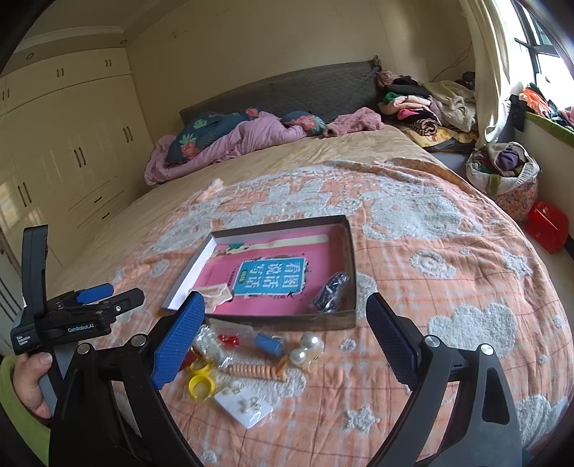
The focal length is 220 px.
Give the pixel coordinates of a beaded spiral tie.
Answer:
(257, 370)

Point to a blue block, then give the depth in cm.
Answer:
(267,342), 23.2 cm

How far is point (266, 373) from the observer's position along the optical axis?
0.739 feet

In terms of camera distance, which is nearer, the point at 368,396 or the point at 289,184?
the point at 368,396

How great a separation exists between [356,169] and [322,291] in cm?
56.2

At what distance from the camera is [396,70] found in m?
1.450

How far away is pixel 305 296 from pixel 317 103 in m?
1.929

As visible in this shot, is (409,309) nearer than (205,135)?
Yes

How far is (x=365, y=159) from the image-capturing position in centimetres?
79.2

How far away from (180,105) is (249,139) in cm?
151.4

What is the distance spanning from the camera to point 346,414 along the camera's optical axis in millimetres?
166

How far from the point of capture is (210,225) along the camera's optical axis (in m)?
0.596

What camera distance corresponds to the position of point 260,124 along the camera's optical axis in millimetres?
1450

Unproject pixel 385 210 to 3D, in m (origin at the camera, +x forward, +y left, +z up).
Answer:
(0.455, -0.226, 0.056)

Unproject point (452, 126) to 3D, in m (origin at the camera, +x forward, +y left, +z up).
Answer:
(1.099, -1.208, 0.790)

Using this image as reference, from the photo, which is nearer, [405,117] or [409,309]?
[409,309]

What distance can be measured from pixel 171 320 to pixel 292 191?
61.9 centimetres

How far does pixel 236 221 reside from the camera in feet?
1.920

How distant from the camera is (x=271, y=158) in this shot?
1172mm
